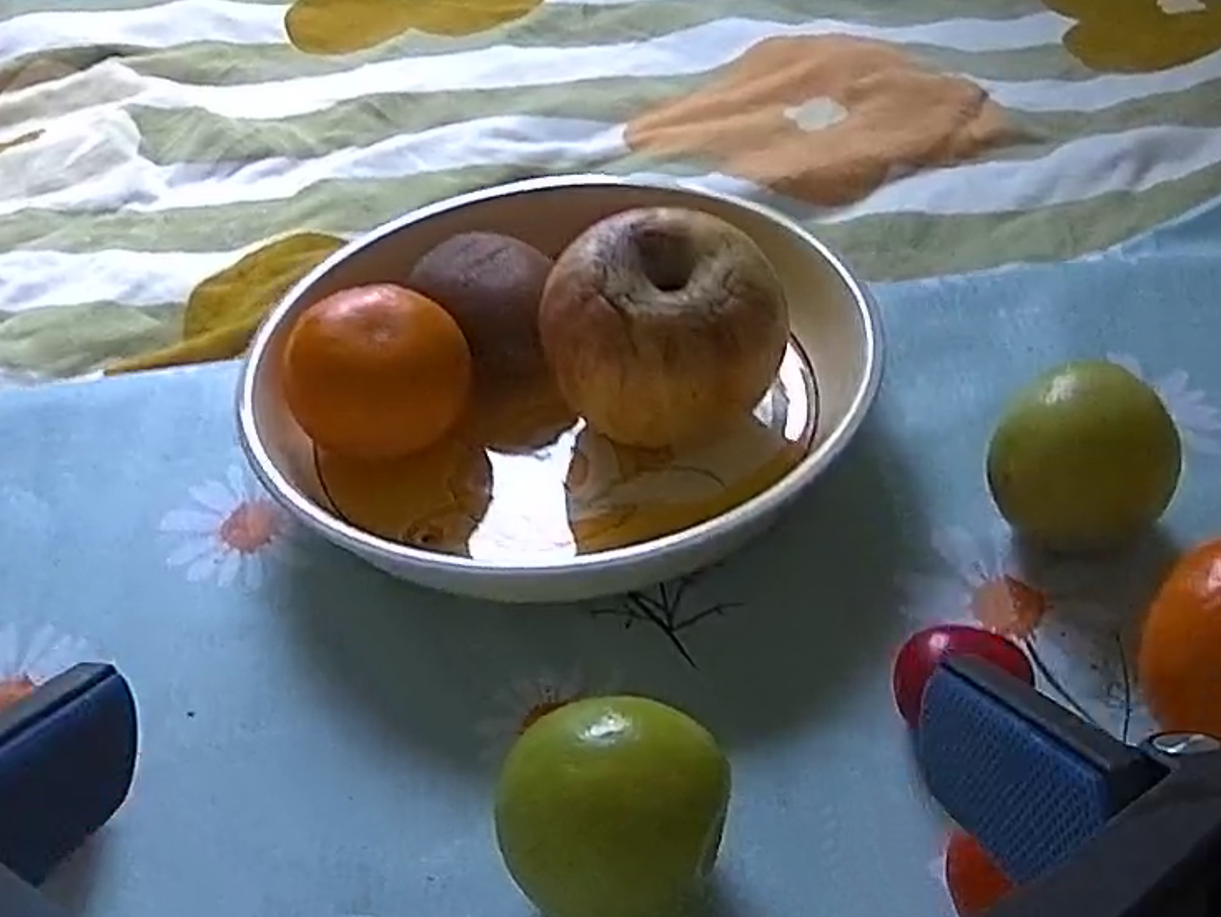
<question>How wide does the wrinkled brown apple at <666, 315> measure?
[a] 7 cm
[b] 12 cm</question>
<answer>a</answer>
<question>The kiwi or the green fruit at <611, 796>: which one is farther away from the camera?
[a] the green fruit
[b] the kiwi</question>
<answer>b</answer>
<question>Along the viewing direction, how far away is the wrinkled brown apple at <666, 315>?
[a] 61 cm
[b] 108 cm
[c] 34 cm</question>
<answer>c</answer>
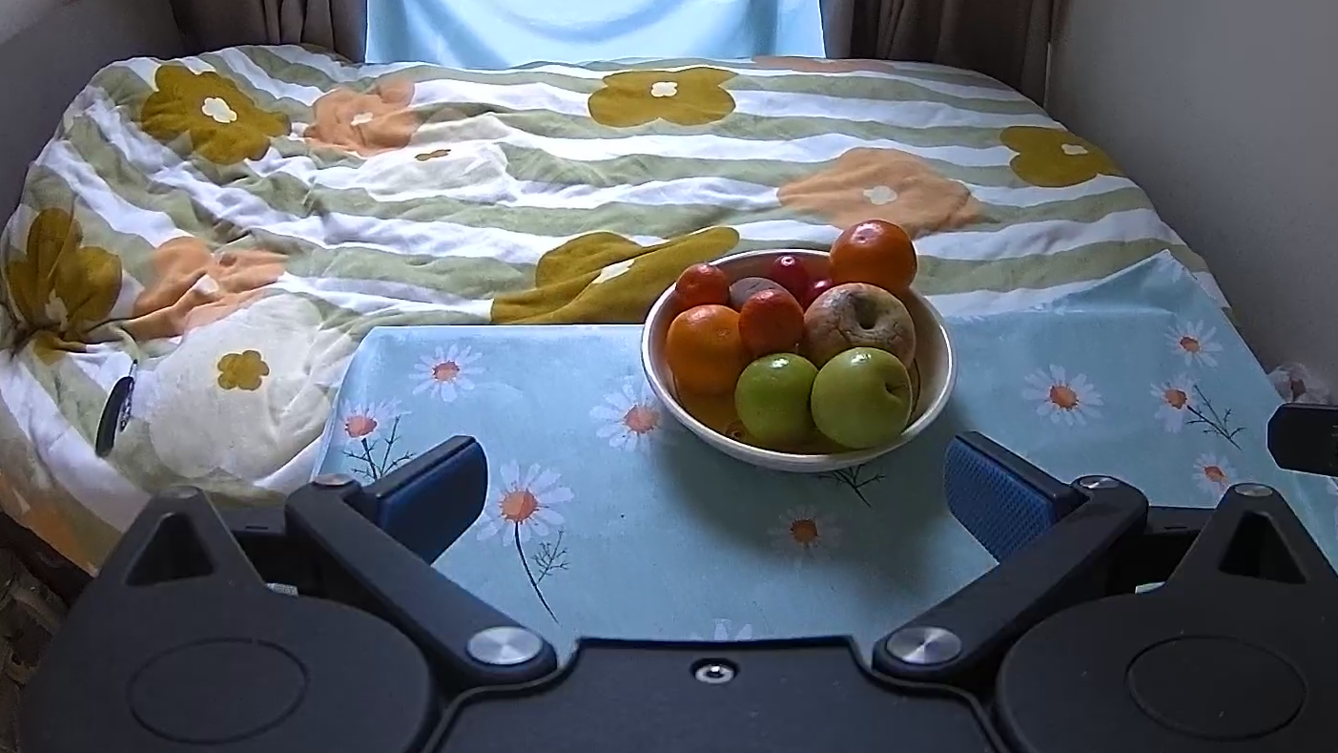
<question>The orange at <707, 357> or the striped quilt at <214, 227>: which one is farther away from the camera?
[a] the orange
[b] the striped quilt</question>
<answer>b</answer>
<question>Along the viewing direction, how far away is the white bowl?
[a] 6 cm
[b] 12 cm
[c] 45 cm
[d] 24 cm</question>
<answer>c</answer>
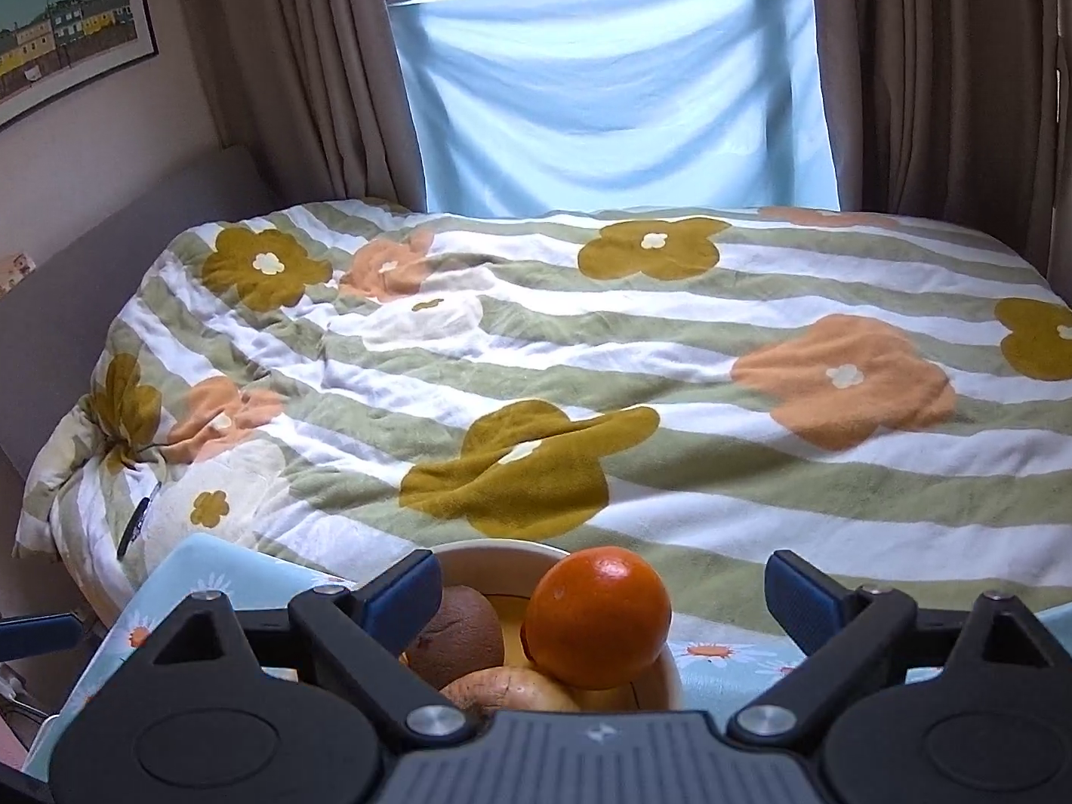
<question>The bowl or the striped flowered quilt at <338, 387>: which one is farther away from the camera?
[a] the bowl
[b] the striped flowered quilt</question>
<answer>b</answer>
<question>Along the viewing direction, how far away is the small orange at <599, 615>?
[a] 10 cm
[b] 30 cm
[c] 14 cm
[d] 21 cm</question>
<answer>d</answer>
